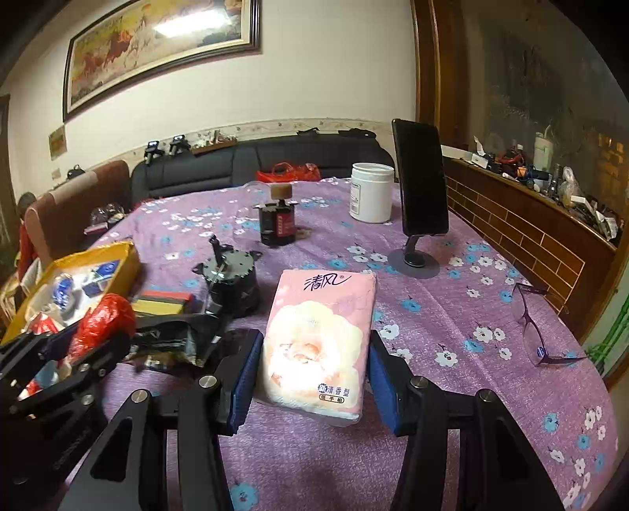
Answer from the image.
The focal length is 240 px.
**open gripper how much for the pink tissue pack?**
About 1.9 inches

